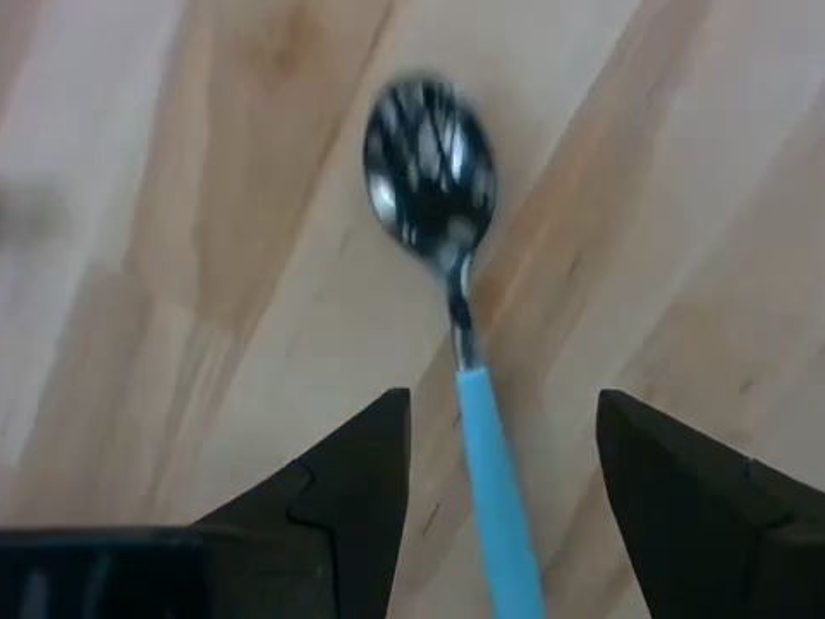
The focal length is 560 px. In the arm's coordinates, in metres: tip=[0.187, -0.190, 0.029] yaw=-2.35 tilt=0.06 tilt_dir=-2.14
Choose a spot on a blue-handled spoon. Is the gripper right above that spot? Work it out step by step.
Blue-handled spoon: pixel (456, 310)
Where the gripper would land: (485, 338)
Offset right in the image: about -0.008 m
Offset up in the image: about 0.011 m
Image right, in the arm's axes = (cos(yaw), sin(yaw)) = (cos(-2.35), sin(-2.35)) = (-0.703, -0.711)
Image up, in the arm's axes = (-sin(yaw), cos(yaw)) = (0.711, -0.703)
Move = offset right * image right + offset up * image up = -0.008 * (-0.703, -0.711) + 0.011 * (0.711, -0.703) = (0.013, -0.002) m
New position = tip + move = (0.187, -0.190) + (0.013, -0.002) = (0.200, -0.192) m
Length of the move = sqrt(0.013^2 + (-0.002)^2) = 0.013 m
Lined up (within 0.02 m)? 0.013 < 0.02, so yes
